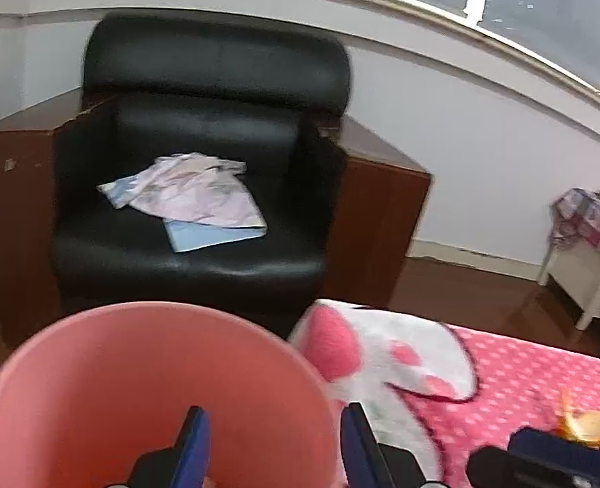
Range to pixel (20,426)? Roughly 0.206 metres
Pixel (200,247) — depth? Roughly 0.767 metres
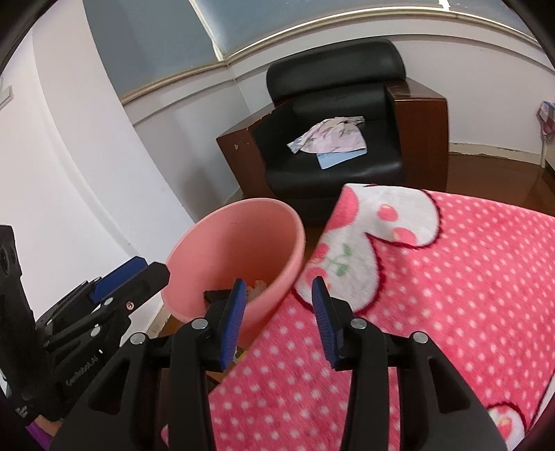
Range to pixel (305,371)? Roughly 0.161 metres
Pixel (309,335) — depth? Roughly 0.187 metres
